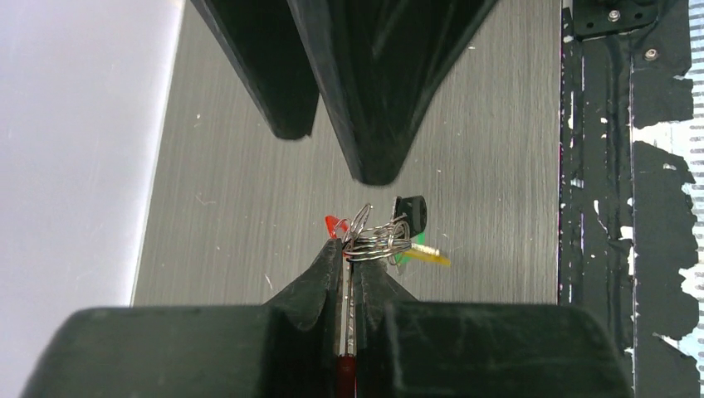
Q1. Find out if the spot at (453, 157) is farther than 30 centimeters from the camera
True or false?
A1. True.

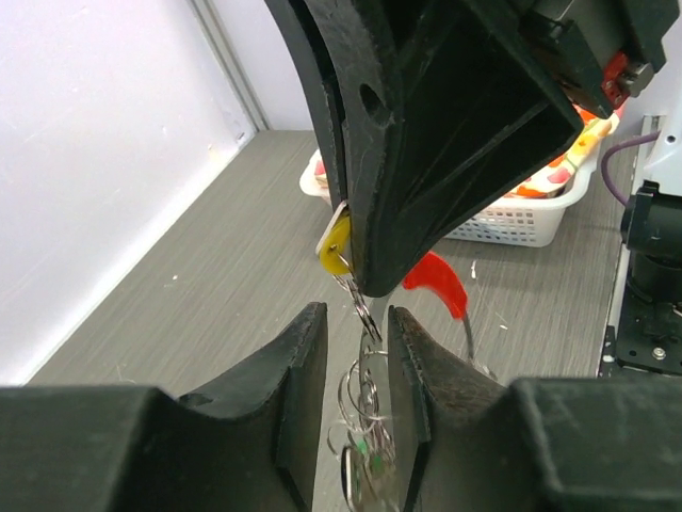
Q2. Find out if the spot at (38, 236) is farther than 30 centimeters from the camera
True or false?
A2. True.

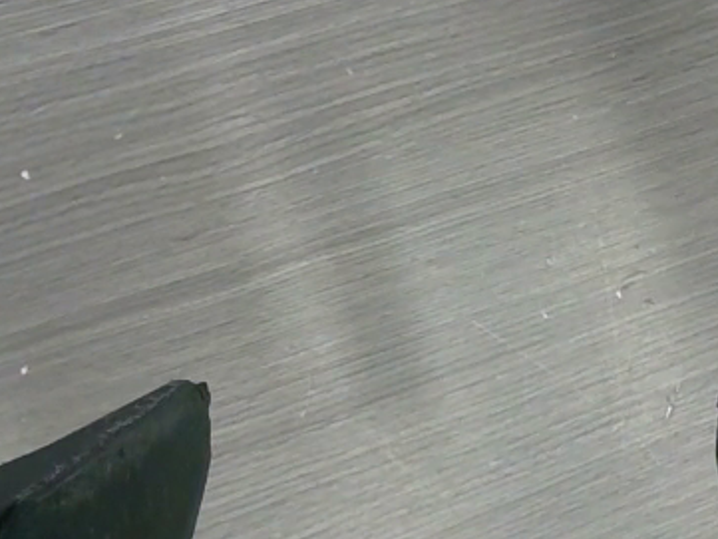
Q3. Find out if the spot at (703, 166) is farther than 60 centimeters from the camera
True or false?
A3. False.

